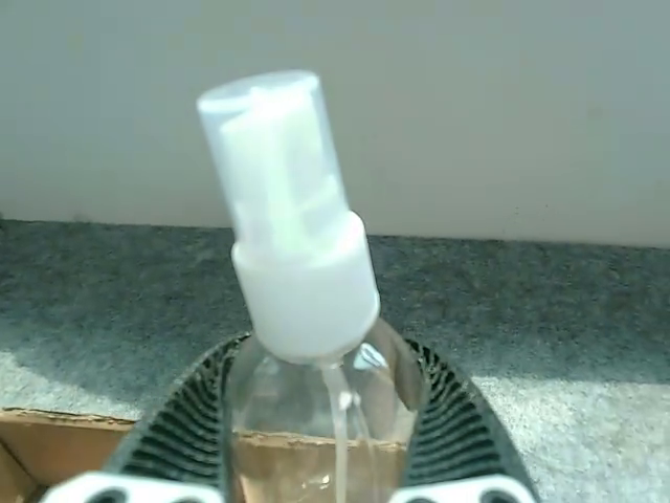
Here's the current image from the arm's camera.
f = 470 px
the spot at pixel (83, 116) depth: 279 millimetres.
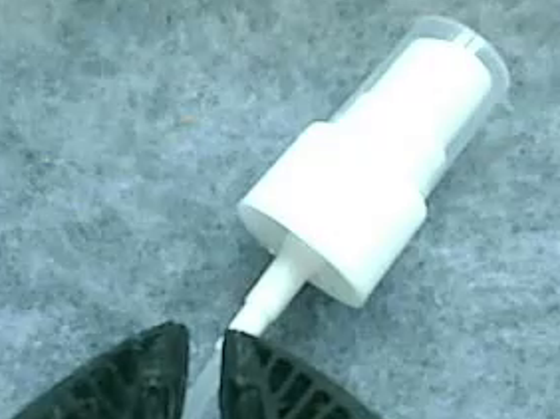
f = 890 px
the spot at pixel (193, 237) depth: 138 millimetres.
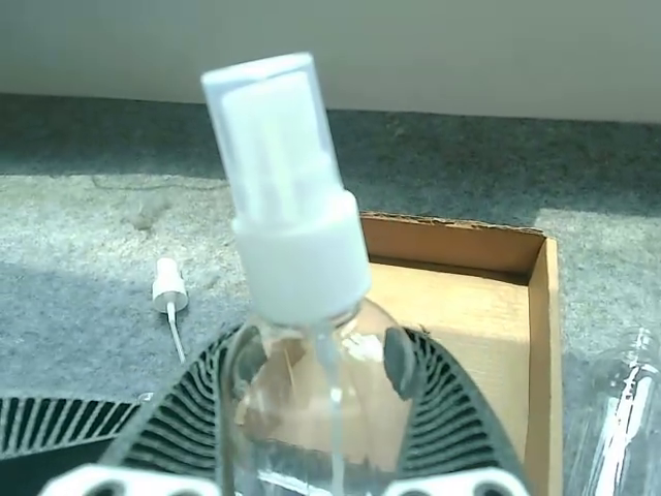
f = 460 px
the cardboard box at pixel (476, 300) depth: 305 millimetres.
